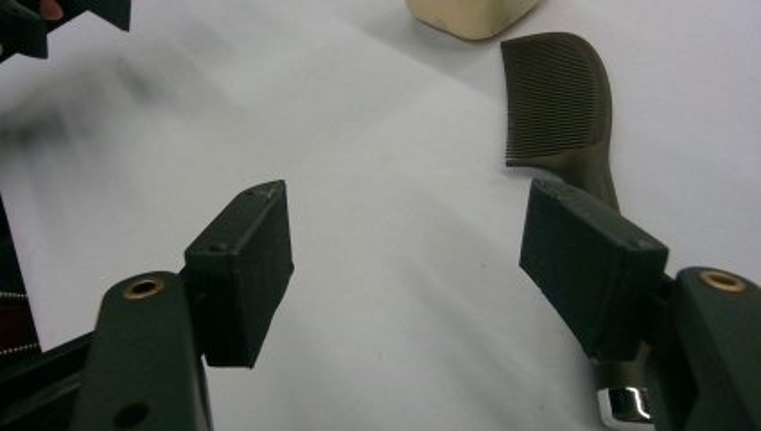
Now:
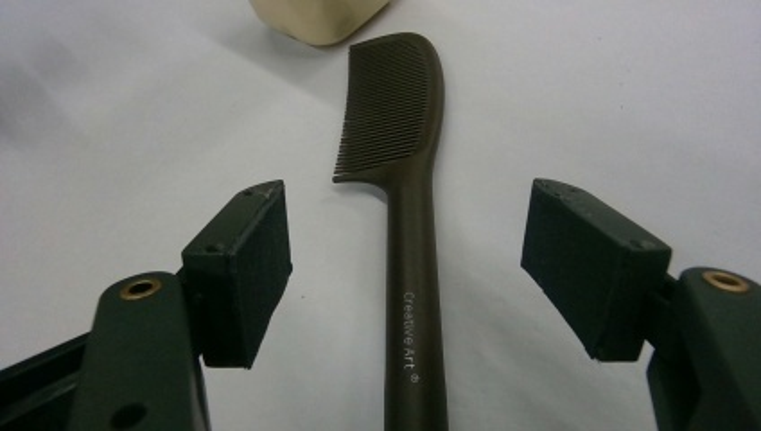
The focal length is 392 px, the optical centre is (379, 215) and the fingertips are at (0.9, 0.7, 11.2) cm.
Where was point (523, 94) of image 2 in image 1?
[691, 96]
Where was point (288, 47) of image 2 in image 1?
[434, 39]
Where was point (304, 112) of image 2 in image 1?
[461, 100]
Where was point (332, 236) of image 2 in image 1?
[506, 214]
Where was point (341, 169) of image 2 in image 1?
[512, 155]
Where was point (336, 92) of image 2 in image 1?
[492, 83]
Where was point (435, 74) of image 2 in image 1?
[599, 73]
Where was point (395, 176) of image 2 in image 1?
[572, 165]
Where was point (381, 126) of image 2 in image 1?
[548, 118]
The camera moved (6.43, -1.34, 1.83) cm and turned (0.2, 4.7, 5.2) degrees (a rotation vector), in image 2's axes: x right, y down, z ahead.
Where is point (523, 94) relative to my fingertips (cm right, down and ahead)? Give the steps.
Same point in image 1: (691, 96)
Lens distortion: small
With the camera's turn undone = (691, 96) rotated by (-0.2, -4.7, -5.2) degrees = (630, 79)
Shift in x = 630 − 523 = 107 px
Pixels from centre = 630 − 379 = 251 px
Depth = (focal length × move right − pixels from centre × move ahead) / shift = (392 × 6.43 − 251 × 1.83) / 107 = (2520.56 − 459.33) / 107 = 2061.23 / 107 = 19.3 cm
Right of the camera = (x − centre x) × depth / focal length = (523 − 379) × 19.3 / 392 = 7.1 cm
Down from the camera = (y − centre y) × depth / focal length = (94 − 215) × 19.3 / 392 = -6.0 cm
From the fingertips = (right, down, depth) − fingertips = (7.1, -6.0, 19.3) − (0.9, 0.7, 11.2) = (6.2, -6.7, 8.1) cm
Would closing now pinch that exact spot? no
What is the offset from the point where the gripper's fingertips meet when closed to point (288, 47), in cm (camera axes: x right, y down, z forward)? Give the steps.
Same point in image 1: (434, 39)
Lens distortion: small
With the camera's turn undone = (434, 39) rotated by (-0.2, -4.7, -5.2) degrees = (386, 39)
Shift in x = 386 − 288 = 98 px
Pixels from centre = 386 − 379 = 7 px
Depth = (focal length × move right − pixels from centre × move ahead) / shift = (392 × 6.43 − 7 × 1.83) / 98 = (2520.56 − 12.81) / 98 = 2507.75 / 98 = 25.6 cm
Right of the camera = (x − centre x) × depth / focal length = (288 − 379) × 25.6 / 392 = -5.9 cm
Down from the camera = (y − centre y) × depth / focal length = (47 − 215) × 25.6 / 392 = -11.0 cm
From the fingertips = (right, down, depth) − fingertips = (-5.9, -11.0, 25.6) − (0.9, 0.7, 11.2) = (-6.8, -11.7, 14.4) cm
Would closing now pinch that exact spot? no
